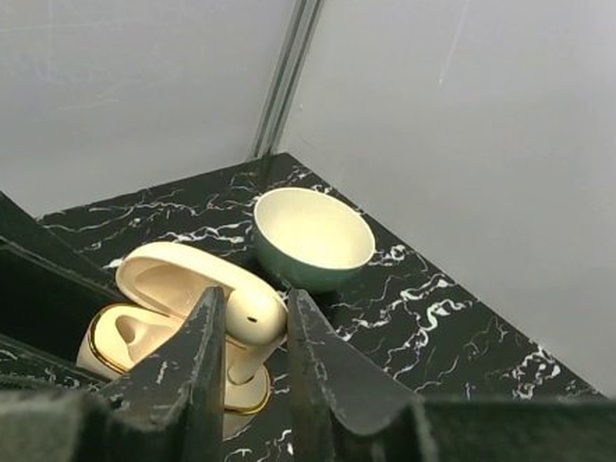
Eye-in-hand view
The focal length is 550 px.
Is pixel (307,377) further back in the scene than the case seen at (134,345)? No.
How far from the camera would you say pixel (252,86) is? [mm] 837 mm.
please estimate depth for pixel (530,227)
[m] 0.715 m.
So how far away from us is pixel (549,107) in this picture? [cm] 65.6 cm.
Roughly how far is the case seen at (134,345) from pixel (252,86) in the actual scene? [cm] 74.0 cm.
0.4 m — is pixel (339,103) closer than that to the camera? No.
